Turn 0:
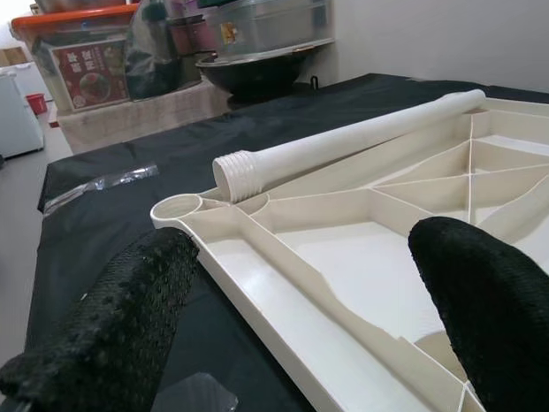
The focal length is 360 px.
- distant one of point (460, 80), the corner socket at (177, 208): Point (460, 80).
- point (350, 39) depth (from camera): 95.3 centimeters.
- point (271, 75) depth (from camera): 97.3 centimeters.
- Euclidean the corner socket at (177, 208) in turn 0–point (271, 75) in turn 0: 70.9 centimeters.
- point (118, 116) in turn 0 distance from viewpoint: 112.0 centimeters.
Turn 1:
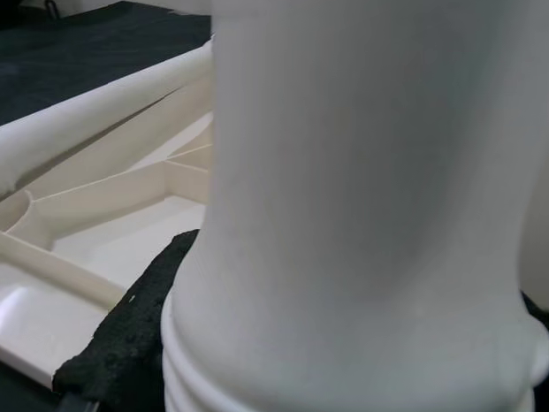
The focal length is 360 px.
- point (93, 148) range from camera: 28.6 centimeters.
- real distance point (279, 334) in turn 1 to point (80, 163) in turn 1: 26.6 centimeters.
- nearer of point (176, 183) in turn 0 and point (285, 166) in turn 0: Point (285, 166) in turn 0.
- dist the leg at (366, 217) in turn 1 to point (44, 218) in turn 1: 24.6 centimeters.
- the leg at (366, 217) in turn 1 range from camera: 5.7 centimeters.
